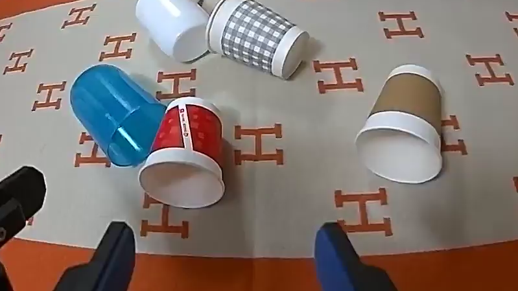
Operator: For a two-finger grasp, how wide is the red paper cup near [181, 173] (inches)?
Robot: 2.3 in
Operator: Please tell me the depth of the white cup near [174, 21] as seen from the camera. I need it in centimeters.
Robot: 40.4 cm
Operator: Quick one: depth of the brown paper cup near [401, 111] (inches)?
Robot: 10.9 in
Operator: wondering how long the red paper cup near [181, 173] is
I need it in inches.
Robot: 3.6 in
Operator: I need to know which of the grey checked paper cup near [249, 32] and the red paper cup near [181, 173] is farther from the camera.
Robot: The grey checked paper cup
